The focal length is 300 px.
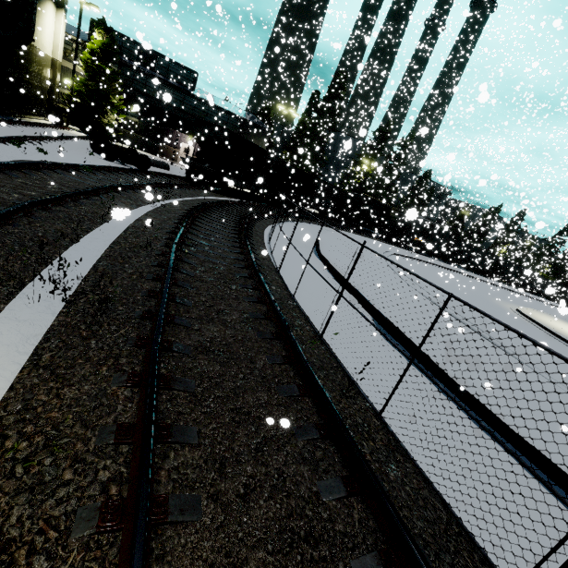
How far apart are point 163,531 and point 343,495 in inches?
63.3

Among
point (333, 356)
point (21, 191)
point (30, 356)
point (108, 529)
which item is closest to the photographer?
point (108, 529)

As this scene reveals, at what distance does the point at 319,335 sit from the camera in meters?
6.08

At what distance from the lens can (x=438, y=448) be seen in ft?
13.8

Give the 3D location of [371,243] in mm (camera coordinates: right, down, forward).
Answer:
(9331, -4320, 31244)

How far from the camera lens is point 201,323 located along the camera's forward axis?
188 inches

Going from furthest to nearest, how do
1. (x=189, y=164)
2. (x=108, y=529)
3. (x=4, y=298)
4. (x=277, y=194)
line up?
1. (x=277, y=194)
2. (x=189, y=164)
3. (x=4, y=298)
4. (x=108, y=529)

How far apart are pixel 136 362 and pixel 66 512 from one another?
1603 mm

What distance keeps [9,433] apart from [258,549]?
2.16 meters

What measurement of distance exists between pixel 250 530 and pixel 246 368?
6.57ft

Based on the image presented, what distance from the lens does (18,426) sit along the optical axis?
2.47 metres

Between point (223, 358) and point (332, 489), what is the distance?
6.80 ft

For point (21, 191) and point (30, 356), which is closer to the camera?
point (30, 356)

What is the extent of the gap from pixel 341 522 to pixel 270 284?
5.63m

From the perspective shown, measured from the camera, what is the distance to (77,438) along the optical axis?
2479 millimetres

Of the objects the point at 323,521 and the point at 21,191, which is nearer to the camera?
the point at 323,521

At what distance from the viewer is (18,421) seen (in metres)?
2.51

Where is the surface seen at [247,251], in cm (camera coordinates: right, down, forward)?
(-114, -103, 944)

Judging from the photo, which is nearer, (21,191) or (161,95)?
(21,191)

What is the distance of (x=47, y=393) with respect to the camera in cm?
281

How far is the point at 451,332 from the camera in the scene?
9.68m

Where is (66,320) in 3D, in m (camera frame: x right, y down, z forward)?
(-2.82, 0.47, 3.88)

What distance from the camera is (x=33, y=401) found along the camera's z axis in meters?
2.71
